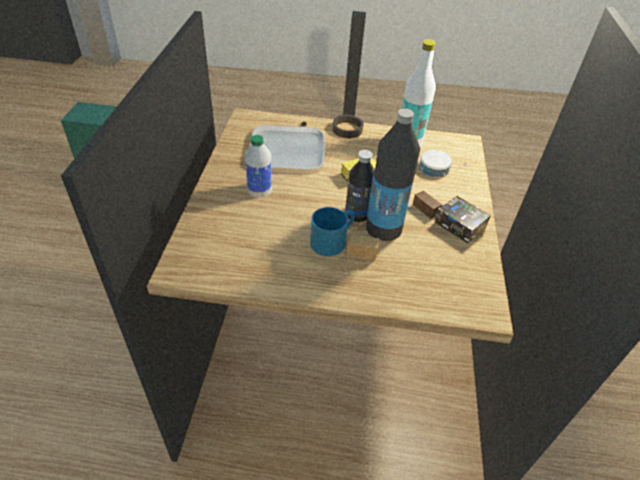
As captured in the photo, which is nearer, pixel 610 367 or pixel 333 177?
pixel 610 367

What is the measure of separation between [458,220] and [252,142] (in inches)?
20.09

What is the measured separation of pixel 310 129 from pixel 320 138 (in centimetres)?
4.2

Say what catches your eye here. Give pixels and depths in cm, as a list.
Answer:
- can [435,163]: 135.4 cm
- tray [293,148]: 142.7 cm

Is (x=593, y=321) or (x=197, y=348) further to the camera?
(x=197, y=348)

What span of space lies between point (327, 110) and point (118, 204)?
2.458 metres

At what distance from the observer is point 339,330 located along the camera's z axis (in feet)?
6.918

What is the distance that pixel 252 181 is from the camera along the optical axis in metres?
1.244

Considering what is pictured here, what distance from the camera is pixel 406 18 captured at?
11.031ft

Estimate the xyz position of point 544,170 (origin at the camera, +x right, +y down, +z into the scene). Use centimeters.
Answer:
(66.5, -20.6, 151.5)

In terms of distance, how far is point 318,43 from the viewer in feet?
11.552

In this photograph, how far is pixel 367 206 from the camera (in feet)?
3.935

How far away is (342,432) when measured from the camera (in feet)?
5.911

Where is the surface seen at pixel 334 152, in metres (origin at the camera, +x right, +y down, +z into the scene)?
(0.041, -0.244, 1.428)

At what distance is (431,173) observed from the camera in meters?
1.357

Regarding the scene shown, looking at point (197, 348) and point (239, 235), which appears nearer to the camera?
point (239, 235)

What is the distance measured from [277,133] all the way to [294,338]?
92.3cm

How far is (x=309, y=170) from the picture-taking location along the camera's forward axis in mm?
1344
